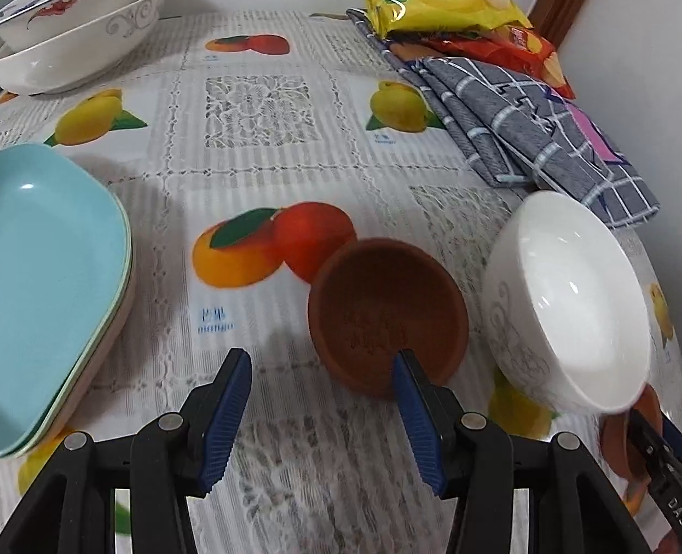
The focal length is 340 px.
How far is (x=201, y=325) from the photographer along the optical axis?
5.58 inches

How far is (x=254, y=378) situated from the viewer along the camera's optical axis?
0.138 m

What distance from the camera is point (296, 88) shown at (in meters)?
0.233

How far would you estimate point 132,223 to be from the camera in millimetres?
153

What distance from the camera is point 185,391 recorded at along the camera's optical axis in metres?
0.127

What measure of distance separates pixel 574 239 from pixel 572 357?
0.253 feet

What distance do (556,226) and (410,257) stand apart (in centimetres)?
9.9

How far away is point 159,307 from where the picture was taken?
0.140m

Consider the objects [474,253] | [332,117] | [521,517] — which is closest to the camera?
[521,517]

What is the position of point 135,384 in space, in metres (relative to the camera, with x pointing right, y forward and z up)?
(-0.089, 0.122, -0.048)

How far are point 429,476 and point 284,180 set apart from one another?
0.167 m

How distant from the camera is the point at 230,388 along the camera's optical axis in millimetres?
93

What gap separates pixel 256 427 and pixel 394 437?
62 mm

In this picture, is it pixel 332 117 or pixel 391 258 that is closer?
pixel 391 258

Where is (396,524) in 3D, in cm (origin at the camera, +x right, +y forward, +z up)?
(2.7, 12.0, -11.1)

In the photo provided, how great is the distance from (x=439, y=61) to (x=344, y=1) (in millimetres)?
224

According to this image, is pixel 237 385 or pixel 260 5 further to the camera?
pixel 260 5

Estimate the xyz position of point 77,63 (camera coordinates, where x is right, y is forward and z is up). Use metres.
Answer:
(-0.202, 0.160, 0.167)

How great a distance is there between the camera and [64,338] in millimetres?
112

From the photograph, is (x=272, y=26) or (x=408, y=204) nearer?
(x=408, y=204)

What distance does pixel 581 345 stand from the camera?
17.8 centimetres

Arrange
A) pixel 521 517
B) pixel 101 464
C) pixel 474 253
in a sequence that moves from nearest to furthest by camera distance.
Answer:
1. pixel 101 464
2. pixel 521 517
3. pixel 474 253

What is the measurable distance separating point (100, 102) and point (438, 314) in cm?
26.7
